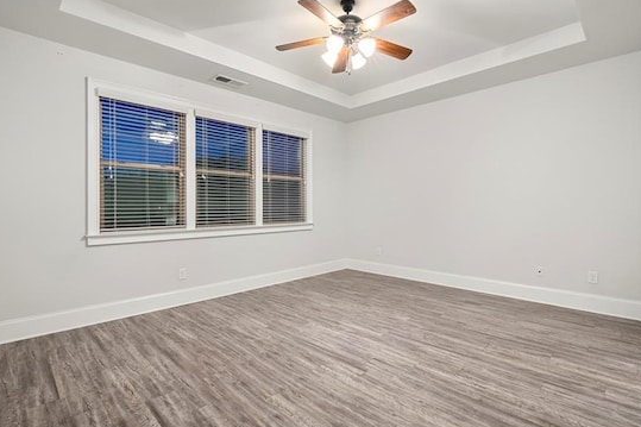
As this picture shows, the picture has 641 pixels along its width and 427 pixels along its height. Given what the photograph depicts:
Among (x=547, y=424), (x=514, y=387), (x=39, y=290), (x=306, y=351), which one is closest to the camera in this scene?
(x=547, y=424)

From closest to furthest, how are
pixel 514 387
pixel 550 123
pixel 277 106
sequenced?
pixel 514 387, pixel 550 123, pixel 277 106

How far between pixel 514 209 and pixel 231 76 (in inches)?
153

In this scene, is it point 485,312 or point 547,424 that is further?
point 485,312

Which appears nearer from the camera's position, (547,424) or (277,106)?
(547,424)

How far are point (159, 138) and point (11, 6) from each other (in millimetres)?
1517

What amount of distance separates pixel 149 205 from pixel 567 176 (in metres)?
4.80

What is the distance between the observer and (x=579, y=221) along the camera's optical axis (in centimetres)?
344

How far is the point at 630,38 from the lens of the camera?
281 centimetres

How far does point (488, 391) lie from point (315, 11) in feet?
9.57

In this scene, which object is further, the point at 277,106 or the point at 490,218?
the point at 277,106

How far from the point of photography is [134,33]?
2977 mm

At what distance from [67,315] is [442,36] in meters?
4.65

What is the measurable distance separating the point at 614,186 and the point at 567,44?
1539mm

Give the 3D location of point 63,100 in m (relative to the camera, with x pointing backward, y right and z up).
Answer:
(-3.14, -2.46, 1.09)

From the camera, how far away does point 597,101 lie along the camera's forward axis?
331cm

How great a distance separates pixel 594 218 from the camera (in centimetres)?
334

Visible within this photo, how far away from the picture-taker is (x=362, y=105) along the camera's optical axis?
4.96 m

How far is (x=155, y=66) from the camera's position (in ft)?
11.8

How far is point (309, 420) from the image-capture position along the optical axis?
171cm

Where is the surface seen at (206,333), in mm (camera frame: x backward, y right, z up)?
(-2956, -1045, -1105)

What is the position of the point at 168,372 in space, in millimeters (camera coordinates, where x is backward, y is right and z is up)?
(-2256, -1060, -1114)

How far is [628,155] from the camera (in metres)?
3.14
